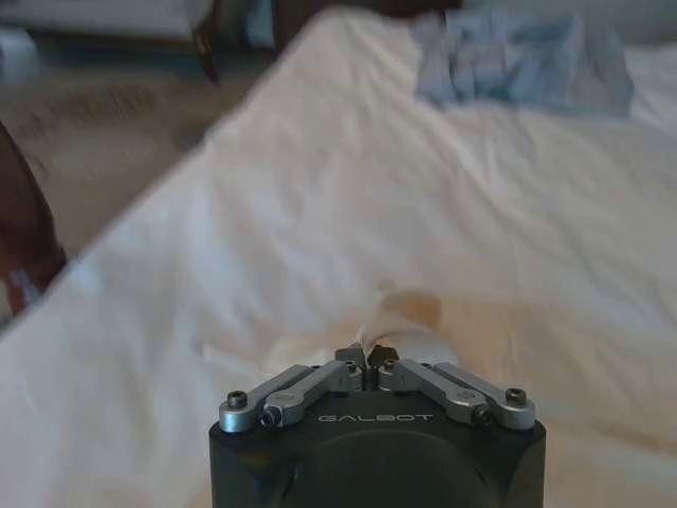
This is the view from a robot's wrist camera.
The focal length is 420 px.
What's the z-distance of the point at (580, 64) from the camera? Use meters. Digits only.
0.790

Say which is more distant from the camera: the point at (161, 383) or the blue-grey garment at (523, 64).
blue-grey garment at (523, 64)

Say the depth of the point at (587, 184). Use meters. Digits only.
0.542

Tell me the depth offset from the point at (232, 324) to the point at (127, 116). Use meters. Digits only.
1.884

